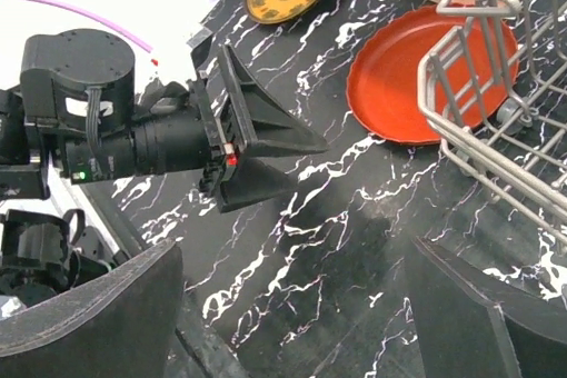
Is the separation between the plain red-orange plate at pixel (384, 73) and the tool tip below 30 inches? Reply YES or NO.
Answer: YES
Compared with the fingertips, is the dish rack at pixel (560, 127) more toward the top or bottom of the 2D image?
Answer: top
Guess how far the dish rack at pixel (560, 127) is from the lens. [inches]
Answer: 15.3 inches
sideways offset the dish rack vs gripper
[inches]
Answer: right by 8.5 inches
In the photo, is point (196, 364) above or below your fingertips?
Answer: below
